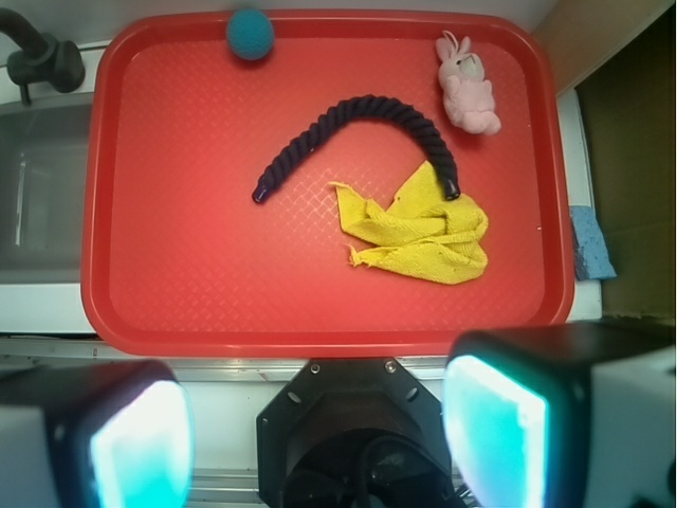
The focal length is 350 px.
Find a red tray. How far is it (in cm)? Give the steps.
Position in the image: (189, 276)
Endpoints: (87, 184), (564, 184)
Size in pixels = 564 − 87 = 477 px
True size ≈ 41.6 cm
Distance = focal length × true size / size in pixels = 350 × 41.6 / 477 = 30.5 cm
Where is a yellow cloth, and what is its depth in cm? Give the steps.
Position in the image: (424, 227)
Endpoints: (362, 240), (485, 212)
Size in pixels = √((485 − 362)² + (240 − 212)²) = 126 px
True size ≈ 9.8 cm
Distance = focal length × true size / size in pixels = 350 × 9.8 / 126 = 27.2 cm
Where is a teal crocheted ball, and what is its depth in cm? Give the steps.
Position in the image: (250, 33)
Endpoints: (226, 34), (274, 34)
Size in pixels = 274 − 226 = 48 px
True size ≈ 4.1 cm
Distance = focal length × true size / size in pixels = 350 × 4.1 / 48 = 29.9 cm
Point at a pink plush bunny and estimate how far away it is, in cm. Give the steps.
Position in the image: (469, 91)
Endpoints: (442, 89), (485, 79)
Size in pixels = √((485 − 442)² + (89 − 79)²) = 44 px
True size ≈ 3.7 cm
Distance = focal length × true size / size in pixels = 350 × 3.7 / 44 = 29.4 cm
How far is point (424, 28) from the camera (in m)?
0.310
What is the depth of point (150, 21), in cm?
30.4
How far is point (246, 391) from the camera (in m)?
0.292
